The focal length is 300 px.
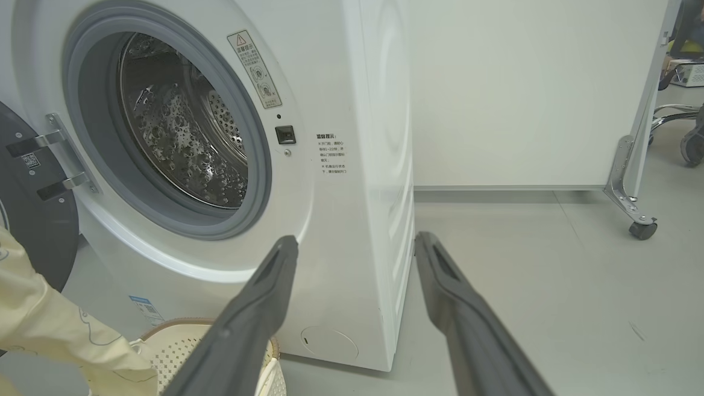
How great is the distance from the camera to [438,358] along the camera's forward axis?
514mm

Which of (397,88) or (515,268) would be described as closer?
(397,88)

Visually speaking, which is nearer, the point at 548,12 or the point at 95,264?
the point at 548,12

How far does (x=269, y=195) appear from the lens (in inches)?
15.31

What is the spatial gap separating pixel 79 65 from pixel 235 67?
0.231 metres

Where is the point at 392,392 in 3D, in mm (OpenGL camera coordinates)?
(66, -323, -474)

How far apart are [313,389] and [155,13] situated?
0.579 m

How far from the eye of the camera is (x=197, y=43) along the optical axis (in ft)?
1.025

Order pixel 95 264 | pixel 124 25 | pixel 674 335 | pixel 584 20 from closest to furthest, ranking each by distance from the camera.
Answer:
pixel 124 25 < pixel 674 335 < pixel 584 20 < pixel 95 264

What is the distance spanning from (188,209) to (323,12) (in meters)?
0.389

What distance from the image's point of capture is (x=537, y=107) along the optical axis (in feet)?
2.316

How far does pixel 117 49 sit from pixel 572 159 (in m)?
0.974

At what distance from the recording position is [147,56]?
0.457 meters

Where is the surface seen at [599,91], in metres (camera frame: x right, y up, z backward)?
(0.576, 0.249, -0.661)

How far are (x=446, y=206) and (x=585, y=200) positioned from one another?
1.316 feet

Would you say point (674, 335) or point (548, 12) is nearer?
point (674, 335)

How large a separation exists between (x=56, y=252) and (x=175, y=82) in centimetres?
33.8

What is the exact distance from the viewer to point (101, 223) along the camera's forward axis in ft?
1.575

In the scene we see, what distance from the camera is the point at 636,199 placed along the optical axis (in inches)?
30.24

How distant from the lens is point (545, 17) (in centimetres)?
60.8

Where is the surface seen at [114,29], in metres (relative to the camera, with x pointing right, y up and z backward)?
(-0.272, 0.193, -0.329)

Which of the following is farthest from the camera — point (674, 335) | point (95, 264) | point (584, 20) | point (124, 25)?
point (95, 264)

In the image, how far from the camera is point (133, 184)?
1.526 feet
